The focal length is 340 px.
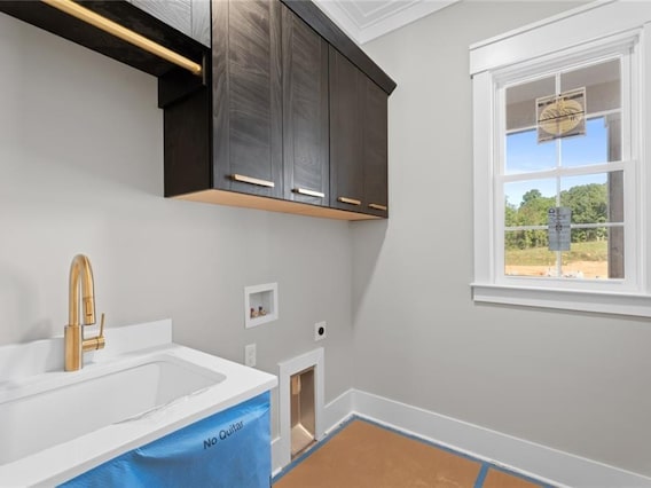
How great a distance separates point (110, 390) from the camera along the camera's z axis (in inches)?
41.5

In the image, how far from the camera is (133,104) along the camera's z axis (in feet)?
4.08

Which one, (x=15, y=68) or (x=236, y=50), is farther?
(x=236, y=50)

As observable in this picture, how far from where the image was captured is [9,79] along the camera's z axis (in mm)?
955

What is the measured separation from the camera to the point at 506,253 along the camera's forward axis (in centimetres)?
201

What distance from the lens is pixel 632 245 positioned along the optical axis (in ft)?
5.56

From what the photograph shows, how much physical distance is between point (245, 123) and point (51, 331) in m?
0.96

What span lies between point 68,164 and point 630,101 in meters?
2.46

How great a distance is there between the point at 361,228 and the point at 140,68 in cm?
168

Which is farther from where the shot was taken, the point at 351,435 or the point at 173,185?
the point at 351,435

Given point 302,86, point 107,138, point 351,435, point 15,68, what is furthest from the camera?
point 351,435

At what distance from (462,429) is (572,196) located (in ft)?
4.83

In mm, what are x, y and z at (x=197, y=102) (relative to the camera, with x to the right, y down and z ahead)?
(-460, -508, 1185)

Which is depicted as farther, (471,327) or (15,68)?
(471,327)

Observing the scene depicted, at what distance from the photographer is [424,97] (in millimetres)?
2193

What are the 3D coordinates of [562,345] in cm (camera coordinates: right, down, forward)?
(123, 53, 180)

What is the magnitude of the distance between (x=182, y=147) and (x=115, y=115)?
0.25 meters

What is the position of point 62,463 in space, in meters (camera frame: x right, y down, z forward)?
(-0.47, 0.39, 0.58)

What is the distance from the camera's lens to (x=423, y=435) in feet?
7.17

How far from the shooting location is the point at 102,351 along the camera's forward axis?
3.70 feet

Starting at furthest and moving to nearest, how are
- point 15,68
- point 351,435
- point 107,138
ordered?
point 351,435, point 107,138, point 15,68

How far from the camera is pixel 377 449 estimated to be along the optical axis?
2035mm

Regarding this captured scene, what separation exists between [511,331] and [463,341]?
10.8 inches
